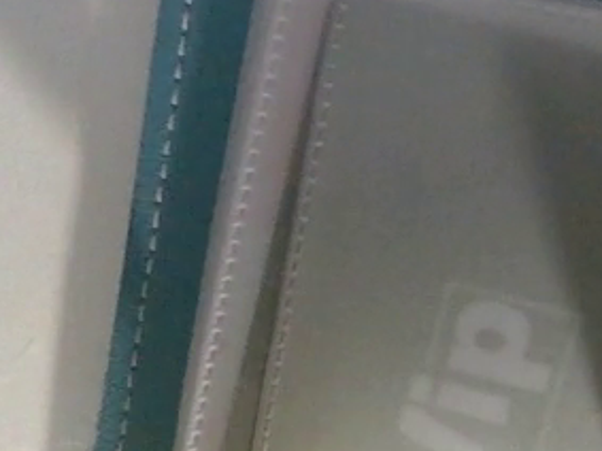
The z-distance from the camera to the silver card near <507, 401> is 0.094 meters.
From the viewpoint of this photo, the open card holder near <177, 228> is 0.105 meters away.
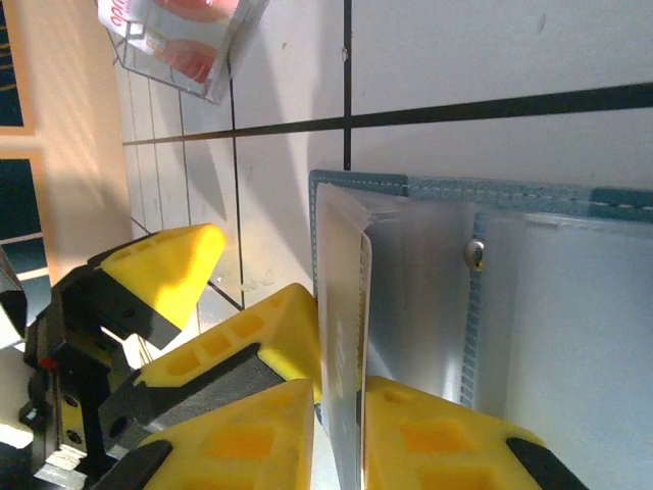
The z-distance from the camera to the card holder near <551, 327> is 0.079 meters.
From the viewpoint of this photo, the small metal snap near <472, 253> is 0.093 meters away.
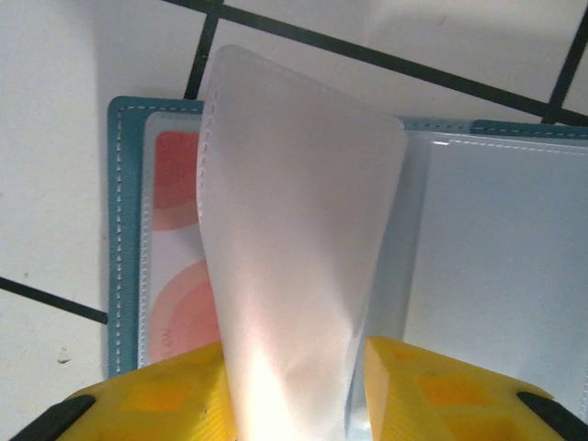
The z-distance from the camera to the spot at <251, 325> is 0.083 meters.
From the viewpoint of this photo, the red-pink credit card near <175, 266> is 0.104 meters away.
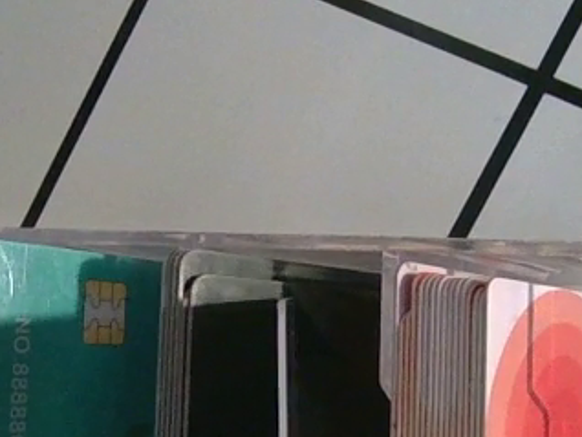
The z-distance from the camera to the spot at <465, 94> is 0.172 meters.
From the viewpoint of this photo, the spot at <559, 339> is 0.120 meters away.
